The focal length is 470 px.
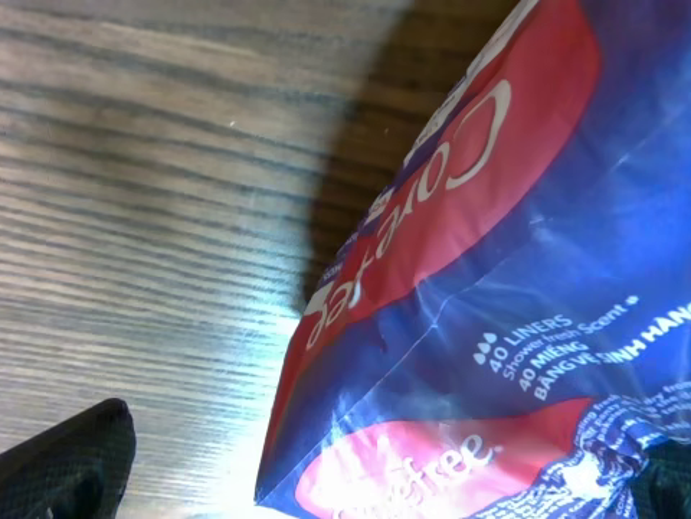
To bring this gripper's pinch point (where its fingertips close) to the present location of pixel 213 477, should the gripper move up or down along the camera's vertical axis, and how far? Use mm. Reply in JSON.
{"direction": "down", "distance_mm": 44}

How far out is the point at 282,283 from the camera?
0.12 metres

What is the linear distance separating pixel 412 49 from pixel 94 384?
0.13m

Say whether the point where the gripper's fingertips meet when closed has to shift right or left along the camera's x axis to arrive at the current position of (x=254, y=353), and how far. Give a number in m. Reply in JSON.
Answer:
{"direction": "left", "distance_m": 0.030}

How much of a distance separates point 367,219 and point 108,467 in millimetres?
66

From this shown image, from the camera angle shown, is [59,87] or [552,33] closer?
[552,33]

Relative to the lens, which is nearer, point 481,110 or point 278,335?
point 481,110

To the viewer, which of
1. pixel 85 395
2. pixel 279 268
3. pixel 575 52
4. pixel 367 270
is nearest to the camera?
pixel 575 52

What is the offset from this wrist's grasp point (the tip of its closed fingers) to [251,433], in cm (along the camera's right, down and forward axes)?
(-3.5, 2.3, 6.1)

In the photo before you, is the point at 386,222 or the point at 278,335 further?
the point at 278,335

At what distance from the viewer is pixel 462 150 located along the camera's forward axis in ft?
0.23

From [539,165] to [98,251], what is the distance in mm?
106

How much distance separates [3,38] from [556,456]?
127 millimetres

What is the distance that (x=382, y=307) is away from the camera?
0.08m

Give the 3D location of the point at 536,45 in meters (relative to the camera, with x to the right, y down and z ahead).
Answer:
(0.026, -0.029, 0.062)

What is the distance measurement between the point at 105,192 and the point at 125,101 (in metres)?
0.02

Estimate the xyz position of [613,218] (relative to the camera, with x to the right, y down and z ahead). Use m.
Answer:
(0.033, -0.005, 0.056)

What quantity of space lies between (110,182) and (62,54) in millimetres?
27

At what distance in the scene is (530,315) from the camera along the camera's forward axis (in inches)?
2.58

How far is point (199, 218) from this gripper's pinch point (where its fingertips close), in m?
0.06

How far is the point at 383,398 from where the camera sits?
0.08 m

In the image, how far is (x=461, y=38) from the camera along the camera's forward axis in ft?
0.30

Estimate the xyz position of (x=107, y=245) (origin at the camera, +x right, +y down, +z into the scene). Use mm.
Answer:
(-59, -3, 119)

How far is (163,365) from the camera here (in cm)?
14.0

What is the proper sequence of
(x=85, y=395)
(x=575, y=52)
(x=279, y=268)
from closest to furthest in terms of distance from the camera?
(x=575, y=52)
(x=279, y=268)
(x=85, y=395)

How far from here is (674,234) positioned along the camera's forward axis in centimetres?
5.4

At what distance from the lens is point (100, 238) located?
117 millimetres
